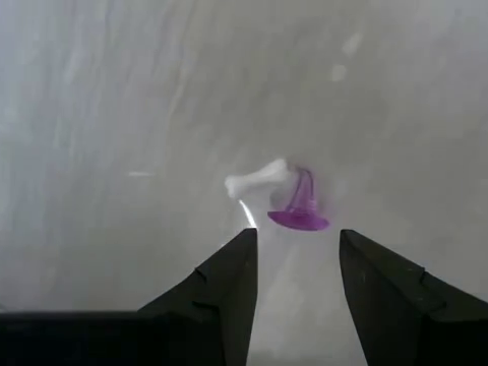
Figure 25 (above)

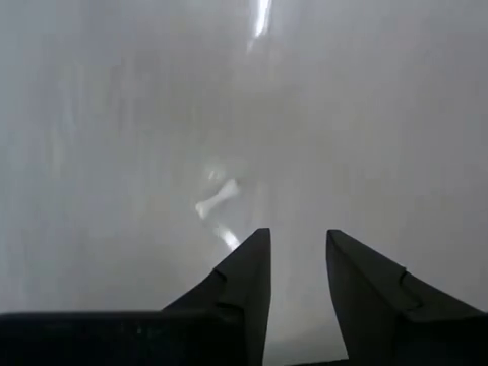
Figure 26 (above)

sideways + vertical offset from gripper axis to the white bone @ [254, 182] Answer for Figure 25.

0.6 inches to the left and 0.5 inches up

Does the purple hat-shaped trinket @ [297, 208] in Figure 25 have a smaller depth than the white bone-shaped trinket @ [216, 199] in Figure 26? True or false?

true

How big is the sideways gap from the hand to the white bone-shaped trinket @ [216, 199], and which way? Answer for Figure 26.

1.5 inches to the left

